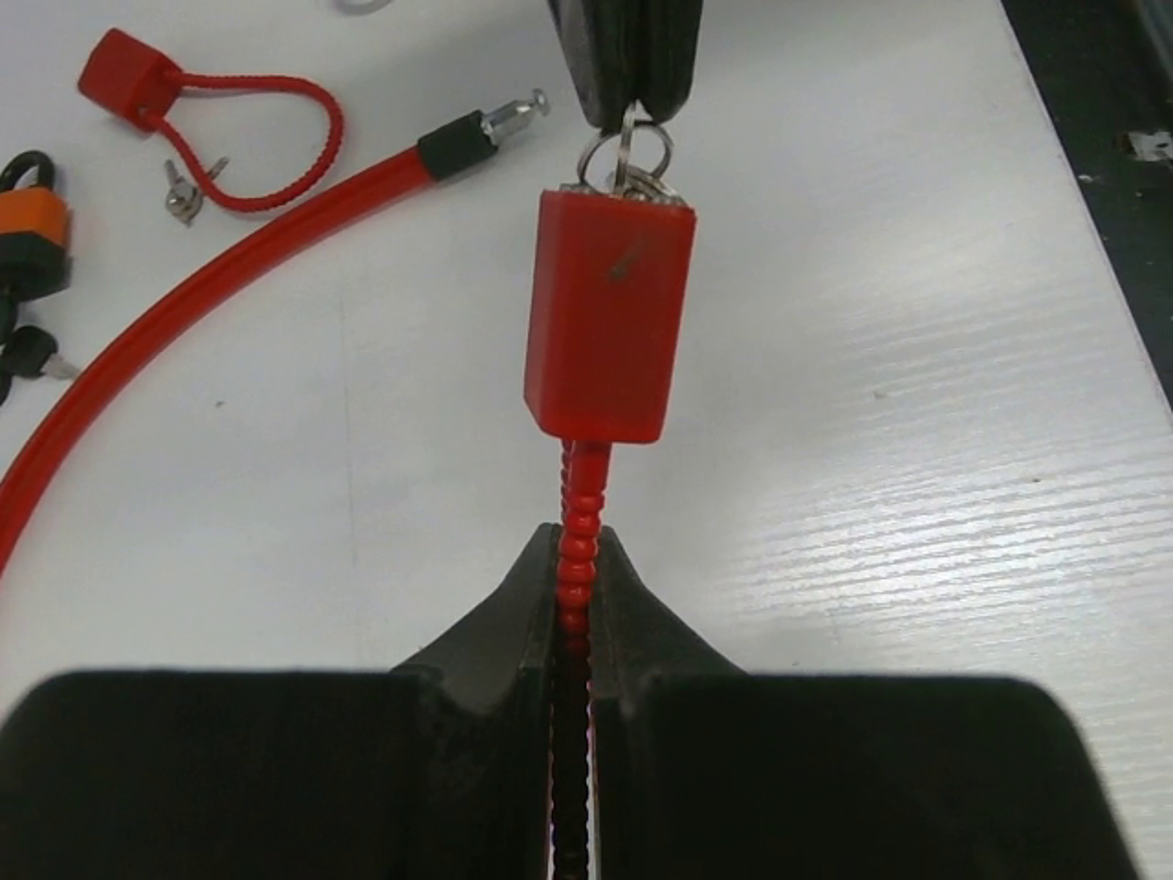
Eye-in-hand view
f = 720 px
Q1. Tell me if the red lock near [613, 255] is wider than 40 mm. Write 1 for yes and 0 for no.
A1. 0

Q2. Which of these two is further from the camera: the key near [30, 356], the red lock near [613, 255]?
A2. The key

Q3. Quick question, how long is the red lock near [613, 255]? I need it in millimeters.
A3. 29 mm

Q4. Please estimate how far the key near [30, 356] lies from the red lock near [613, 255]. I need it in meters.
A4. 0.319 m

